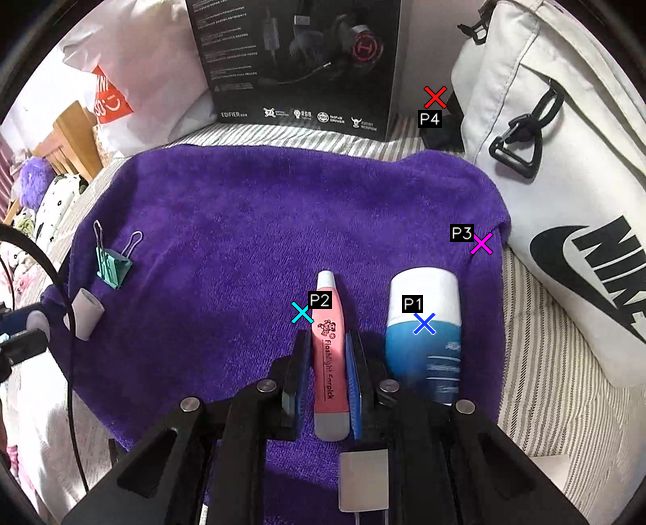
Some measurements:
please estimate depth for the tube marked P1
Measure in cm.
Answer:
Roughly 9.7 cm.
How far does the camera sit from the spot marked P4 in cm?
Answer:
Its depth is about 22.0 cm.
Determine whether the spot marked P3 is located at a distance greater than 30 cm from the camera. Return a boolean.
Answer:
False
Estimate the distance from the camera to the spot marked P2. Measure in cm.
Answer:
The spot marked P2 sits about 13.7 cm away.
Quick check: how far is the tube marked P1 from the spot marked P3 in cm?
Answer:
That's roughly 6.8 cm.
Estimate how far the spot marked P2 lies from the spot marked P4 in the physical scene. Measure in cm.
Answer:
It comes to 28.5 cm.
